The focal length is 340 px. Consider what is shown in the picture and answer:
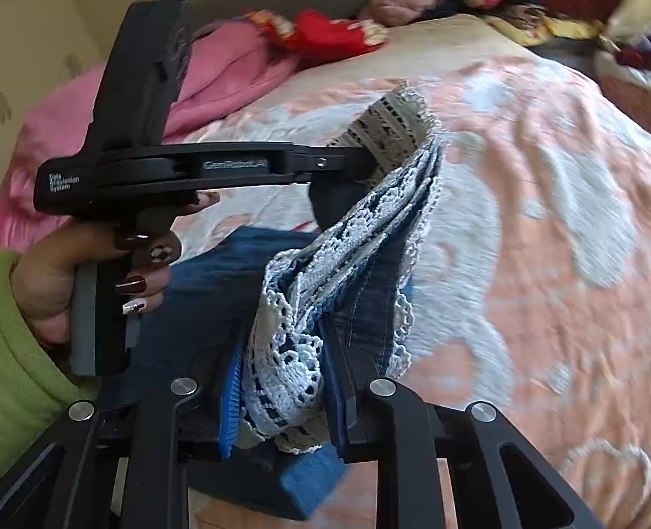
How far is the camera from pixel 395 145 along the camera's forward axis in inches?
6.70

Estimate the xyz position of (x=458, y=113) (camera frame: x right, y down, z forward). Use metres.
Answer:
(0.203, -0.217, 0.440)

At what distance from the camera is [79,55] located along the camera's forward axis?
1855mm

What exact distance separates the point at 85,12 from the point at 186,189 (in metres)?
3.30

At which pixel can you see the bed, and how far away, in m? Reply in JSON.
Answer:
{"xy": [561, 218], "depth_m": 0.240}

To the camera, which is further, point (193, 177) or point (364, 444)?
point (193, 177)

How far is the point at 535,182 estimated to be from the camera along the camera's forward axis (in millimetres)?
277

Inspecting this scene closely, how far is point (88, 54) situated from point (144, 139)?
10.191 ft

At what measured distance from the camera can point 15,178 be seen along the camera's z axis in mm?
506

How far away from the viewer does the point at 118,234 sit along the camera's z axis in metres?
0.14

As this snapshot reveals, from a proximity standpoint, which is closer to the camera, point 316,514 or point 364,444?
point 364,444

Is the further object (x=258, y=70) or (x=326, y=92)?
(x=258, y=70)

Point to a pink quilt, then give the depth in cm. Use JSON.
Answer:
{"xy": [76, 135], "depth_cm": 50.1}

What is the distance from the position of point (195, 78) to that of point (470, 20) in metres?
1.13

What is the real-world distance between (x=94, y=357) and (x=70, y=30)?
3.16m

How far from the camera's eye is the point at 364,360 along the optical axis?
0.09 metres

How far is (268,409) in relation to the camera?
93mm

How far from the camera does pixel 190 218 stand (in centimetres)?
44.2

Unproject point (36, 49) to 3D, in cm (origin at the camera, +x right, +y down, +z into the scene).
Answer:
(-212.4, -159.8, 144.1)
